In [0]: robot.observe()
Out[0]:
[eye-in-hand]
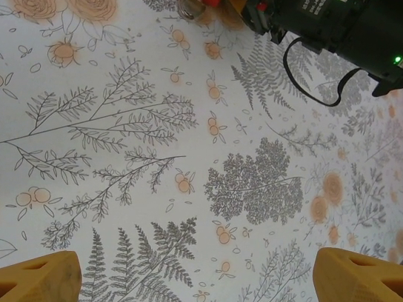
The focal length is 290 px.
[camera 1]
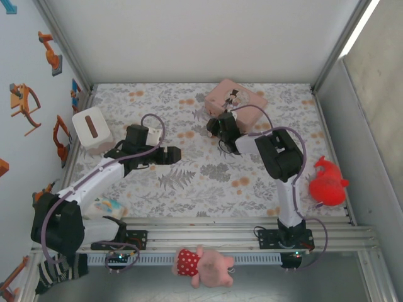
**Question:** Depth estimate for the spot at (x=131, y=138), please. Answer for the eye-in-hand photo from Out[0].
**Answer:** around 22.2 cm

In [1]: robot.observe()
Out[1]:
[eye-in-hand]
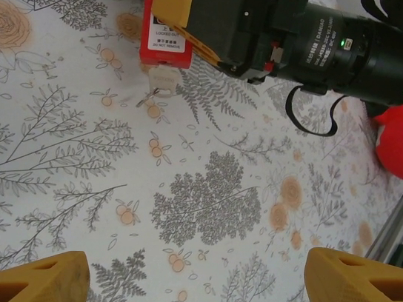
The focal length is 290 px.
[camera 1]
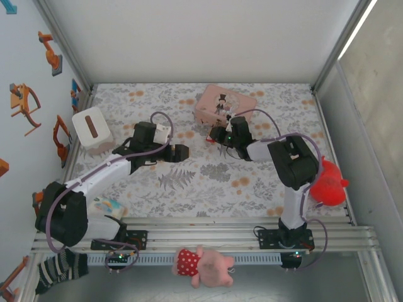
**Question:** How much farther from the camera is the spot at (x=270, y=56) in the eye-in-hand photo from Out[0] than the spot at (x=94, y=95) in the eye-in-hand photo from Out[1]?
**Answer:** 11.0 cm

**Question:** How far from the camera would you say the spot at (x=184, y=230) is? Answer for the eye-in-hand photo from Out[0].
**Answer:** around 23.4 cm

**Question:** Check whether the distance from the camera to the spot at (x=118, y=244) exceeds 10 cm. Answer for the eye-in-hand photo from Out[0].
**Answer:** yes

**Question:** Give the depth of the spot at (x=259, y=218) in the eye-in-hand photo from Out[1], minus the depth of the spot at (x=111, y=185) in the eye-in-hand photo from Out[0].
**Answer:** 10.4 cm

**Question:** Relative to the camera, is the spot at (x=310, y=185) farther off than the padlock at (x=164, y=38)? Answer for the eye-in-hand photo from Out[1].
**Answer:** yes

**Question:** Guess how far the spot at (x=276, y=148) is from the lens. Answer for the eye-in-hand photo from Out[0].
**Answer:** around 31.5 cm

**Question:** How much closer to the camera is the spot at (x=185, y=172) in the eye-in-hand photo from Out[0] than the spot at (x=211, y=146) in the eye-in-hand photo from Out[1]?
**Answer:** 4.9 cm

